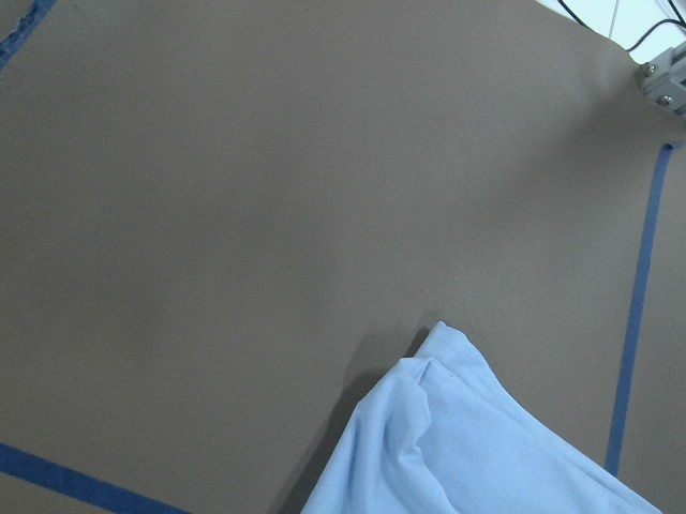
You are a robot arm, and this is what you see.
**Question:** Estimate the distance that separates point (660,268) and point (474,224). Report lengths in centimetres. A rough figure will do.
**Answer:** 15 cm

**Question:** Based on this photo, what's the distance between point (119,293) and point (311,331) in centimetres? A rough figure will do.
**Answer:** 9 cm

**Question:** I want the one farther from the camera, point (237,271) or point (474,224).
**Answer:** point (474,224)

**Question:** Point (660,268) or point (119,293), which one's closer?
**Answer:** point (119,293)

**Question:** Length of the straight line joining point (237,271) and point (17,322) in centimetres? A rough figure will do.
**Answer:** 10 cm

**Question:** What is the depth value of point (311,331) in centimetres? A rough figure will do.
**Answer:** 26 cm

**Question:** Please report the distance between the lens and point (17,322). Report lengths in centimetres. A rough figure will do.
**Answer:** 22 cm

